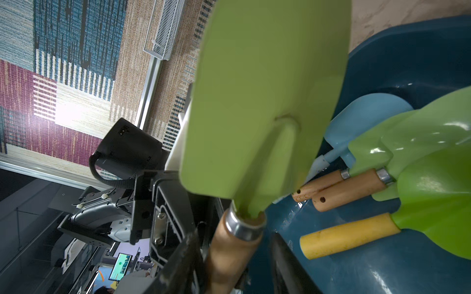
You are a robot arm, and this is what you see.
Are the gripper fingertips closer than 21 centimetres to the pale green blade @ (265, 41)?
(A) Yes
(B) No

A

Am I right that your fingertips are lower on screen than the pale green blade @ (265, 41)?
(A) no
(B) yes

B

